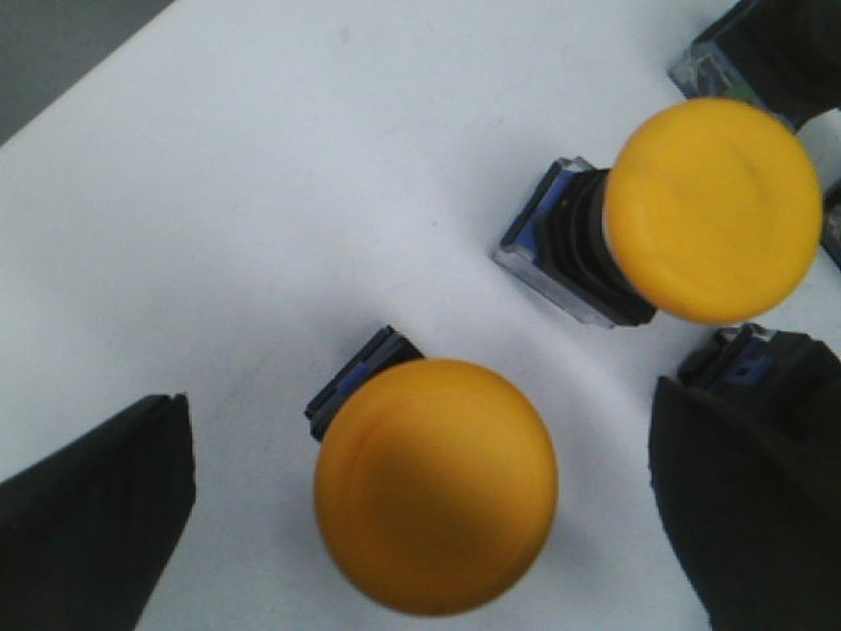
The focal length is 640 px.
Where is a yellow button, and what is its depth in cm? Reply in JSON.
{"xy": [436, 472], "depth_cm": 9.8}
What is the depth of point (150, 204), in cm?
16.6
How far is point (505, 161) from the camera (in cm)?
18.0
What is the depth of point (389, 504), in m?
0.097
